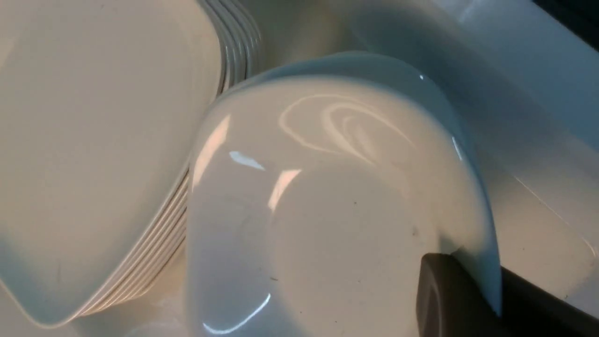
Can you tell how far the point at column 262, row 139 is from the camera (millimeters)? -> 171 mm.
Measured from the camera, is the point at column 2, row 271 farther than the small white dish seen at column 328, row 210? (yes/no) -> Yes.
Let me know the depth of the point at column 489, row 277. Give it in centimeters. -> 10.1 cm.
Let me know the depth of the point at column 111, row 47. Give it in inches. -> 10.6 in.
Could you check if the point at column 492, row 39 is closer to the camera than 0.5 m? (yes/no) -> Yes.
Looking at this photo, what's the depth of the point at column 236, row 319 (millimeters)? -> 185 mm.
